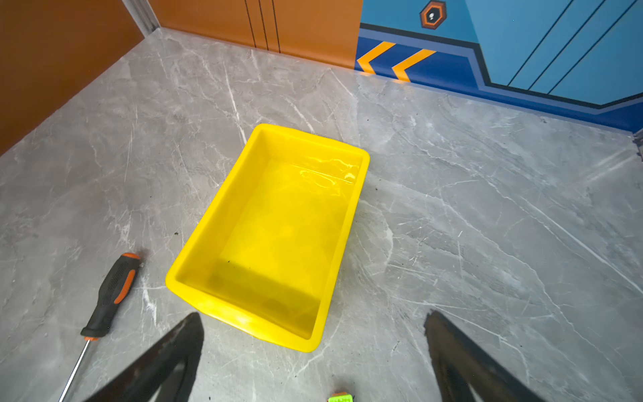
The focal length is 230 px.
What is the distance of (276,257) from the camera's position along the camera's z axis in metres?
0.325

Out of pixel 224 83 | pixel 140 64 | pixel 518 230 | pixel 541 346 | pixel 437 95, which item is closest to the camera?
pixel 541 346

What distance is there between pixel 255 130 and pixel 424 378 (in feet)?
1.215

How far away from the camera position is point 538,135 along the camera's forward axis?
1.362ft

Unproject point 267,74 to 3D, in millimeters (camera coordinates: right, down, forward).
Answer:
(-110, -261, 528)

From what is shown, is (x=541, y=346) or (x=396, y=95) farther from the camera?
(x=396, y=95)

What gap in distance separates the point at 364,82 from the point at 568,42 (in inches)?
13.34

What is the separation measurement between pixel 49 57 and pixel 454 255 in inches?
35.20

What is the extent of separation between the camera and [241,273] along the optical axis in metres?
0.316

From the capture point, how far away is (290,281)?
1.015 ft

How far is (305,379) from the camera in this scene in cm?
26.1

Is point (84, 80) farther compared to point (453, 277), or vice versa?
point (84, 80)

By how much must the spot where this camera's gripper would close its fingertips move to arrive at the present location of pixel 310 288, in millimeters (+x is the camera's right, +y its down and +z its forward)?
(-5, 70, 210)

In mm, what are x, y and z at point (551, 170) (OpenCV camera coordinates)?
(401, -36, 380)

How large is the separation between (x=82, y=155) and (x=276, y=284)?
449 mm

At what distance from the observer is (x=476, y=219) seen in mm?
344

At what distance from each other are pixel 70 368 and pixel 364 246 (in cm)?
39.6

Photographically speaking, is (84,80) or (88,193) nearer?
(88,193)

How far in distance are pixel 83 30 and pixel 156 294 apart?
2.130ft

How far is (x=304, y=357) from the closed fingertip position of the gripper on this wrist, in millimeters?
222

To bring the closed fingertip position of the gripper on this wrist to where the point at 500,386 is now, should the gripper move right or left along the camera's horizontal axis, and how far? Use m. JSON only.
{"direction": "right", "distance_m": 0.050}

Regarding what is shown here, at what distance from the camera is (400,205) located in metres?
0.360

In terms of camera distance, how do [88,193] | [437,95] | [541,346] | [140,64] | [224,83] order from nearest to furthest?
[541,346] → [88,193] → [437,95] → [224,83] → [140,64]

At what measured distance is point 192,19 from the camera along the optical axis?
61.7 cm

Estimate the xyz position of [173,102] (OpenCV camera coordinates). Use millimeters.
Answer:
(-307, -186, 493)

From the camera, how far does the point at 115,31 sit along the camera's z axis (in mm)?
601

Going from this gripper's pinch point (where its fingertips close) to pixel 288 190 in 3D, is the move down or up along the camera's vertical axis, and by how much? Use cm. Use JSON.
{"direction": "up", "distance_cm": 5.5}
